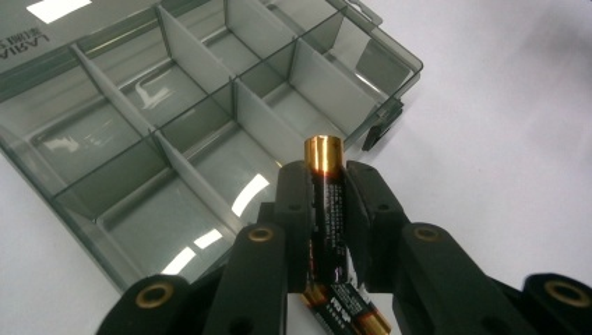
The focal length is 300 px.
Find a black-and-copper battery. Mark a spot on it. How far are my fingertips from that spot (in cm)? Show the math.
Where the fingertips would meet: at (321, 187), depth ≈ 11.4 cm
Black-and-copper battery: at (323, 147), depth ≈ 10.1 cm
Ahead = object depth − fingertip depth = 10.1 − 11.4 = -1.3 cm
Right of the fingertips ≈ -0.1 cm
Down from the fingertips ≈ -1.4 cm
Total distance = √(ahead² + right² + down²) = √((-1.3)² + (-0.1)² + (-1.4)²) = 1.9 cm
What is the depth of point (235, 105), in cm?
17.5
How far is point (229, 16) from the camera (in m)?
0.209
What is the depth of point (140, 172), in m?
0.153
